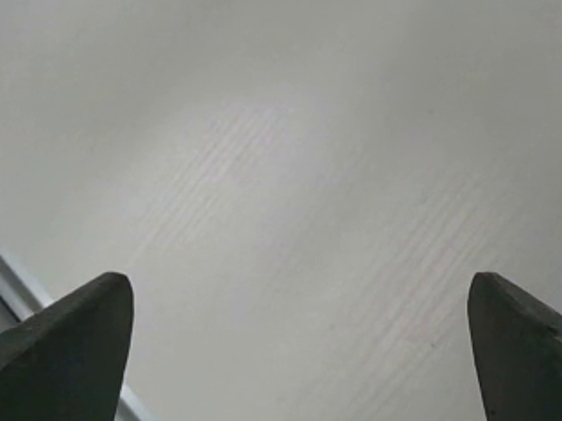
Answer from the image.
Q: How far from the camera would you say the point at 267,169 is (centimetres)?
A: Approximately 36.0 centimetres
Q: Camera distance of the point at 561,274 (centimetres)?
A: Approximately 29.8 centimetres
Q: Less than 20 centimetres from the camera: is that where the point at 15,131 is?
A: No
Q: Give the depth of the point at 172,276 relative to the camera. Answer in centimetres.
A: Approximately 37.7 centimetres
Q: what is distance of the point at 249,278 to the camera
Answer in centimetres.
A: Approximately 35.9 centimetres
